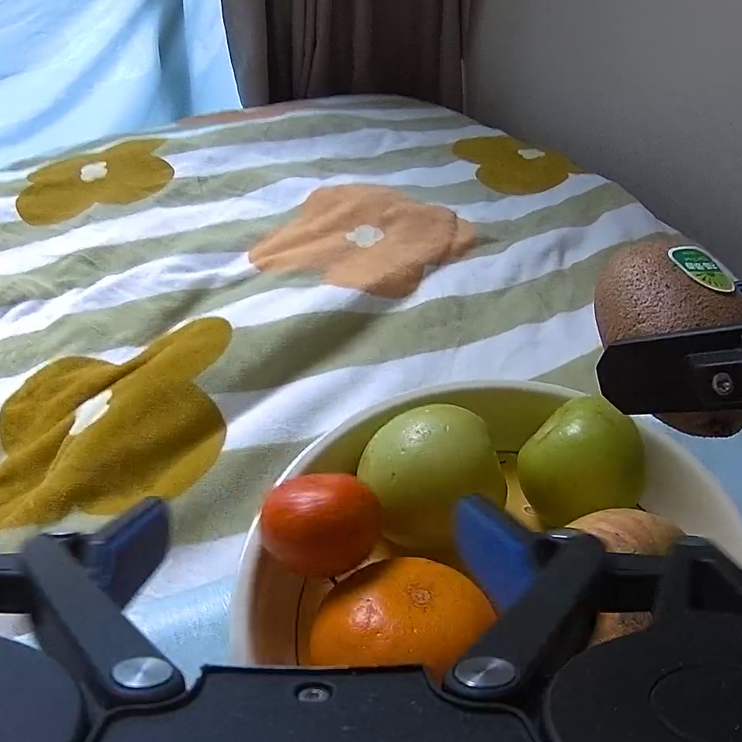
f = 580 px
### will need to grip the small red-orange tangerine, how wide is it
3.9 cm

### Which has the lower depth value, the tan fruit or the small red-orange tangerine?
The tan fruit

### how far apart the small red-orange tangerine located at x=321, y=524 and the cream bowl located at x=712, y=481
16.3 cm

